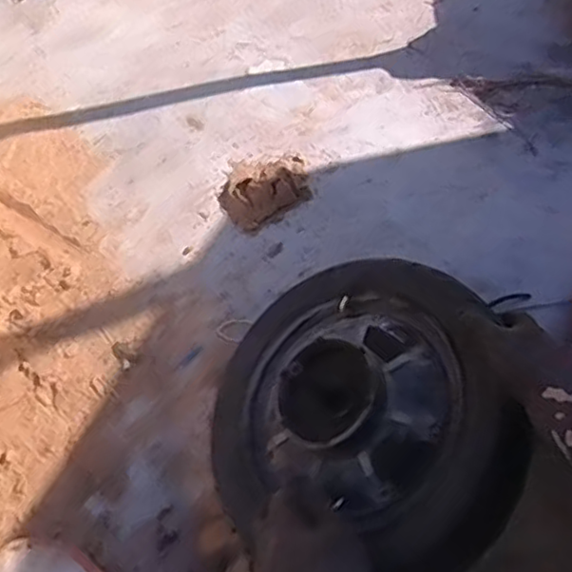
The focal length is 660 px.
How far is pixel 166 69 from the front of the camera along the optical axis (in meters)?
1.116

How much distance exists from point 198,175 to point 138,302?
0.728 feet

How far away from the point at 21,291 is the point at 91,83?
1.297ft

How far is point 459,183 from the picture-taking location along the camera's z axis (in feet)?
3.274

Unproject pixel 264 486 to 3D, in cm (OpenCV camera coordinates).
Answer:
(-2.5, 21.3, 75.3)

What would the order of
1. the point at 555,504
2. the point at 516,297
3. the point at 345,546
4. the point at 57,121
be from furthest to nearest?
the point at 57,121, the point at 516,297, the point at 555,504, the point at 345,546

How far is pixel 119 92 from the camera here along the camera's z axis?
109.5 centimetres

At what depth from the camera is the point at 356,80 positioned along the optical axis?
1.107 m

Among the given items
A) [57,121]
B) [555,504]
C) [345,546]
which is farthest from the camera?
[57,121]

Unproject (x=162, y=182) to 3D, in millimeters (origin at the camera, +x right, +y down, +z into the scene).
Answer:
(-196, -164, 1017)

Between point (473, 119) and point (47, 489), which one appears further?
point (473, 119)

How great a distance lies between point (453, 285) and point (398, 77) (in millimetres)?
524

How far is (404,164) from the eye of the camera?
40.09 inches

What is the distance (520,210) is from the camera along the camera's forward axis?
0.984m

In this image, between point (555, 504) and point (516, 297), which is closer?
point (555, 504)

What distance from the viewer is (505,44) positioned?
1.145 metres

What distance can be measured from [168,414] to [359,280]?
1.036 feet

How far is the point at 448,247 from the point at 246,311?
0.982 feet

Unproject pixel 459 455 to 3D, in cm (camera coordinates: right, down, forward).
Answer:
(16.0, 15.3, 64.6)

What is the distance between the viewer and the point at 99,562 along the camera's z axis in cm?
83.2

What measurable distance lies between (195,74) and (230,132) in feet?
0.497

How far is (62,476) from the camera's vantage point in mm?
863

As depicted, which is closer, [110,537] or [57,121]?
[110,537]
